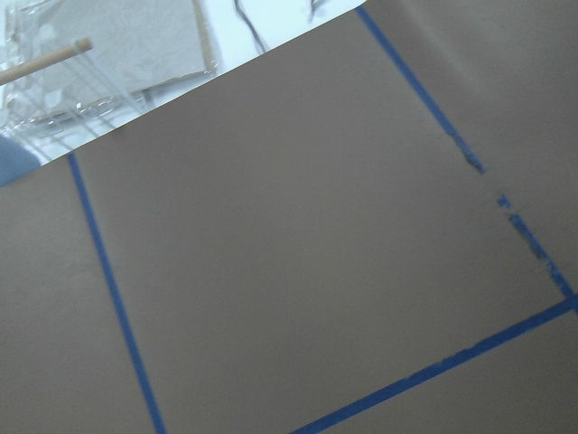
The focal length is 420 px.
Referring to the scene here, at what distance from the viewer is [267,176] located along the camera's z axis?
1.530ft

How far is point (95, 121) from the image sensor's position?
0.646 metres

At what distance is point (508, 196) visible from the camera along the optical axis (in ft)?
1.361

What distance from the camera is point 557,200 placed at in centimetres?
40.6

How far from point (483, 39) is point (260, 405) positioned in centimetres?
45.7

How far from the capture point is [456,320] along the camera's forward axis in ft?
1.279

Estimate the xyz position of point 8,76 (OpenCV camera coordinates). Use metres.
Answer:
(-0.330, -0.168, 0.491)

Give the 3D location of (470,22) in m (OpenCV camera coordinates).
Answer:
(0.207, -0.226, 0.481)

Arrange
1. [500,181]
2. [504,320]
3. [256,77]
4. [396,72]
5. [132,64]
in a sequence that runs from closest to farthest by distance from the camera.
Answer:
[504,320] → [500,181] → [396,72] → [256,77] → [132,64]

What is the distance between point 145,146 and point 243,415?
0.322 m

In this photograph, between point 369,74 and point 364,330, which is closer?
point 364,330

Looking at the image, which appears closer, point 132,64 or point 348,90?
point 348,90

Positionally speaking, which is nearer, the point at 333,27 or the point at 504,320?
the point at 504,320

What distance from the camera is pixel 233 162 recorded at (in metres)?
0.479

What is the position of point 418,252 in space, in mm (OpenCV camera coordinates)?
(127, 33, 414)

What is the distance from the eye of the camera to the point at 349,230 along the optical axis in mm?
433

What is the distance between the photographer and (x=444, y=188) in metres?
0.428

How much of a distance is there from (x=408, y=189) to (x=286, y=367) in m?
0.216

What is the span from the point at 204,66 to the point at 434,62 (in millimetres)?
341

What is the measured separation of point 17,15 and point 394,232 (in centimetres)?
77.9

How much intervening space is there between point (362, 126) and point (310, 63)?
0.106 m

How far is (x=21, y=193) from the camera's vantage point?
1.693ft

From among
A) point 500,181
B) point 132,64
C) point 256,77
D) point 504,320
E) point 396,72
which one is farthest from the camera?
point 132,64
